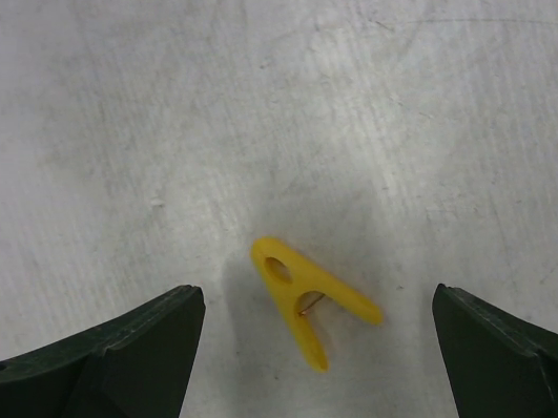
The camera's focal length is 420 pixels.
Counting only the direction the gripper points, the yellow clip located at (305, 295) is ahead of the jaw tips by 1 centimeter.
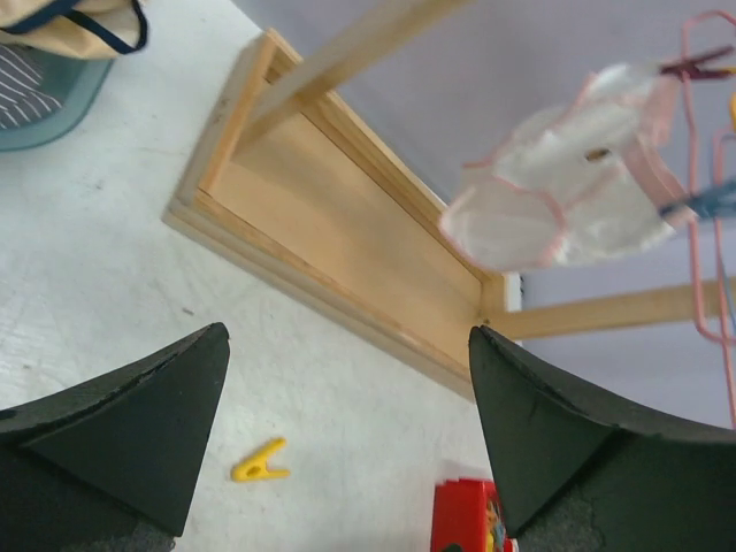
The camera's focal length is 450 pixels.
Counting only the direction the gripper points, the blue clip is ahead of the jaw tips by 16 centimeters.
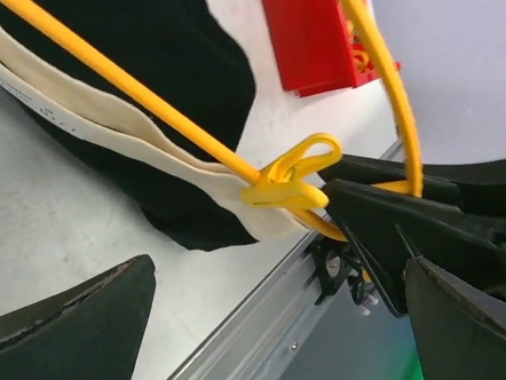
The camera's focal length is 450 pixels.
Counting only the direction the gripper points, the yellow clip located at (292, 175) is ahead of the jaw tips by 6 centimeters.
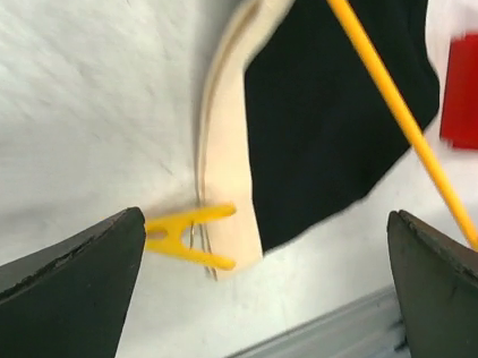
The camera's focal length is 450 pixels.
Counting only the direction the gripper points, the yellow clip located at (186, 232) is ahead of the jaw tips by 5 centimeters.
